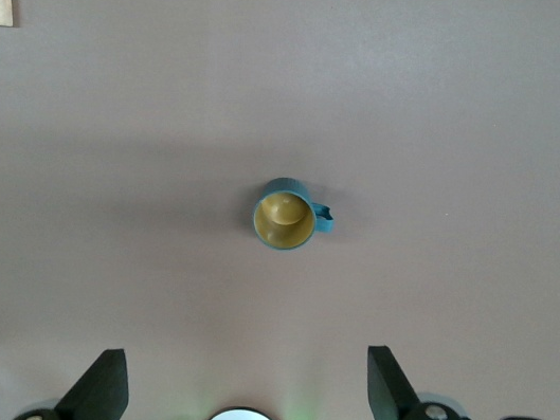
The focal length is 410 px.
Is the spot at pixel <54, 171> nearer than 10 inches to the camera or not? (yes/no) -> no
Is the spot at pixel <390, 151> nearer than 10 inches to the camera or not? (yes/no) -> no
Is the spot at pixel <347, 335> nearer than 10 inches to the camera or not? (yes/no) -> no
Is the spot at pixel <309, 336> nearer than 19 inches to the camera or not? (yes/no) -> no
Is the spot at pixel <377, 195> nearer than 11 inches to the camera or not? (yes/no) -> no
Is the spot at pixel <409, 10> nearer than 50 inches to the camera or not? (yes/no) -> yes
